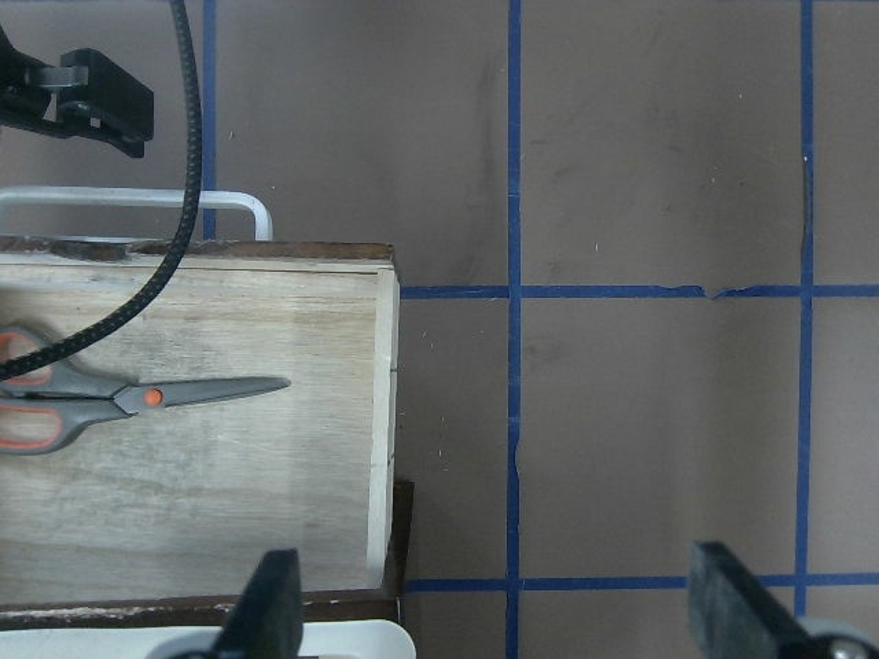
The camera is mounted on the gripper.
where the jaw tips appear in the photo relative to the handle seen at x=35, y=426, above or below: Below.
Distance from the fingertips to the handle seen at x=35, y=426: 34.6 cm.
